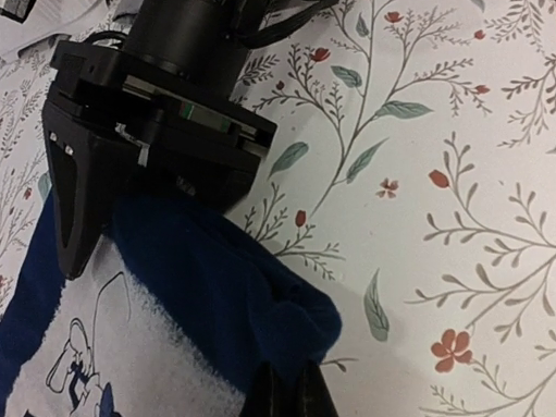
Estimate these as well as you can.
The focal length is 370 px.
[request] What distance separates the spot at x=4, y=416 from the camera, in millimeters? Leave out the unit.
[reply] 191
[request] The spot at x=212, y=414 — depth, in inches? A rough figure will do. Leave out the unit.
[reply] 6
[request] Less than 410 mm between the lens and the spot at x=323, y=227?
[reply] Yes
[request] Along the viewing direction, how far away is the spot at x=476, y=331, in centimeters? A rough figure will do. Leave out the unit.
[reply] 14
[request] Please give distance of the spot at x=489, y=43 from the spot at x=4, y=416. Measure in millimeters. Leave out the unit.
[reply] 411
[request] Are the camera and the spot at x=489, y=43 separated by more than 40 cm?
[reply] No
